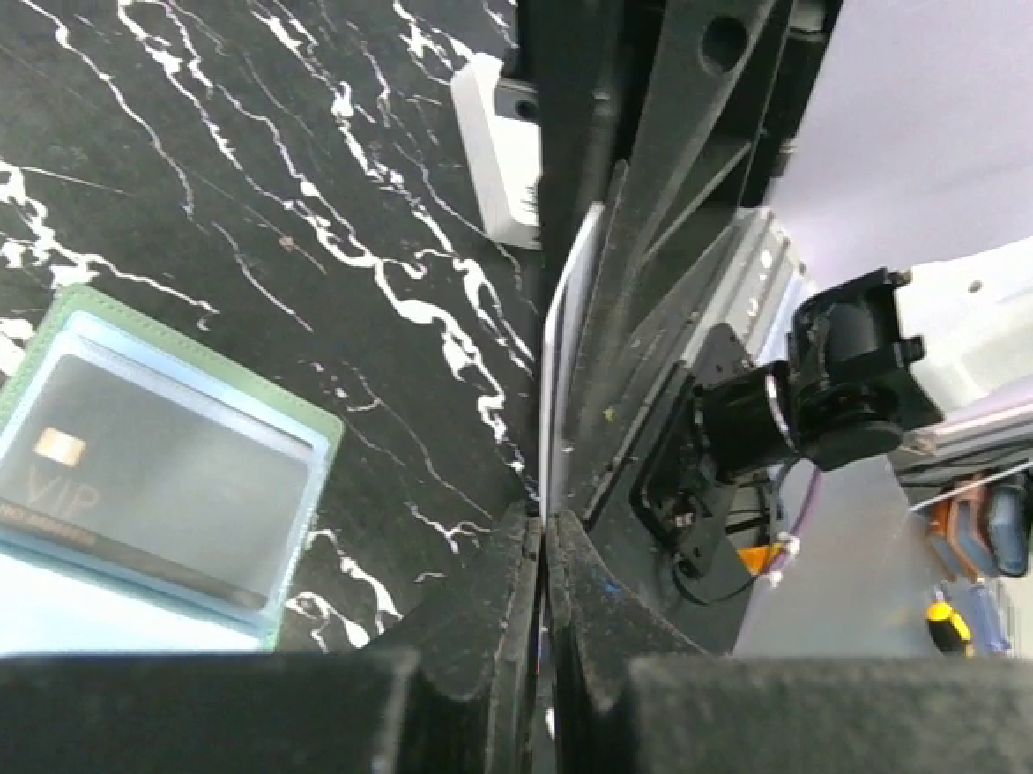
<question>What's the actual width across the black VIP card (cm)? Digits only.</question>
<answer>5.3</answer>
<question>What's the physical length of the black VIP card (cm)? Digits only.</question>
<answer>8.4</answer>
